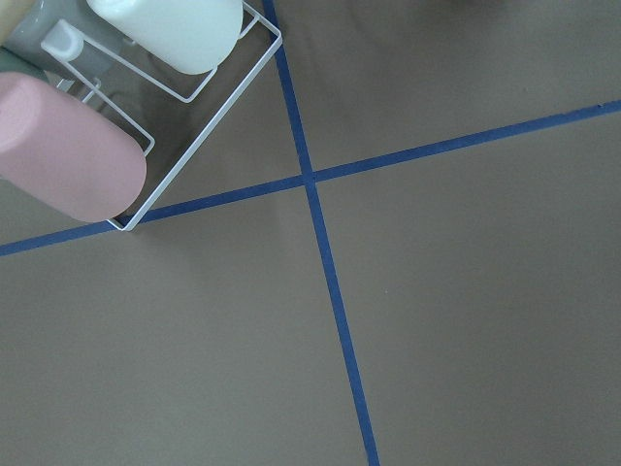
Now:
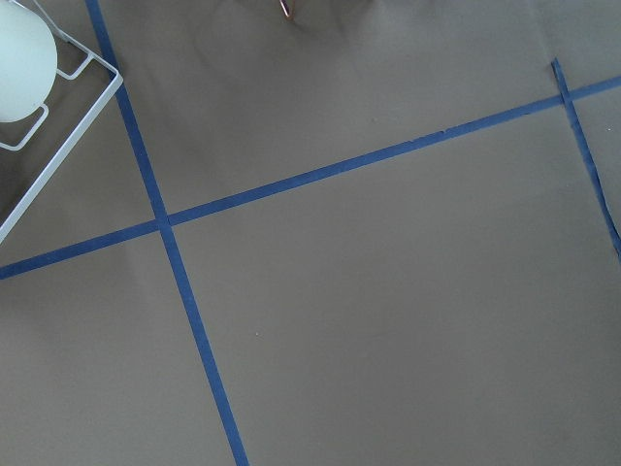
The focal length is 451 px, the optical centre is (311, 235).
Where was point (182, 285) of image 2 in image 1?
[321, 239]
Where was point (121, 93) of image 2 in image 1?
[280, 54]
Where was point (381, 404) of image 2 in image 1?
[504, 376]
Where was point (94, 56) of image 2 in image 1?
[259, 17]
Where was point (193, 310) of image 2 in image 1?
[329, 262]
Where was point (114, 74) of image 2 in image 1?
[276, 35]
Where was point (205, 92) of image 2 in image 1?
[357, 55]
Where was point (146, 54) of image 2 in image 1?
[305, 17]
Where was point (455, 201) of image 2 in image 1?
[606, 180]
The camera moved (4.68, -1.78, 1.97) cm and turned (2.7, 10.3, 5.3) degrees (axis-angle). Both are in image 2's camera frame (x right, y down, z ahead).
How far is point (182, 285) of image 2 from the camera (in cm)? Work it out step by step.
Same point in image 1: (321, 239)
Lens distortion: small
With the camera's turn undone = (321, 239) rotated by (-2.7, -10.3, -5.3) degrees = (241, 263)
Shift in x = 241 − 182 = 59 px
Pixels from centre = 241 − 311 = -70 px
Depth = (focal length × move right − pixels from centre × move ahead) / shift = (451 × 4.68 − (-70) × 1.97) / 59 = (2110.68 − (-137.9)) / 59 = 2248.58 / 59 = 38.1 cm
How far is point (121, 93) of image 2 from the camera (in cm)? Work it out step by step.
Same point in image 1: (280, 54)
Lens distortion: small
With the camera's turn undone = (280, 54) rotated by (-2.7, -10.3, -5.3) degrees = (182, 80)
Shift in x = 182 − 121 = 61 px
Pixels from centre = 182 − 311 = -129 px
Depth = (focal length × move right − pixels from centre × move ahead) / shift = (451 × 4.68 − (-129) × 1.97) / 61 = (2110.68 − (-254.13)) / 61 = 2364.81 / 61 = 38.8 cm
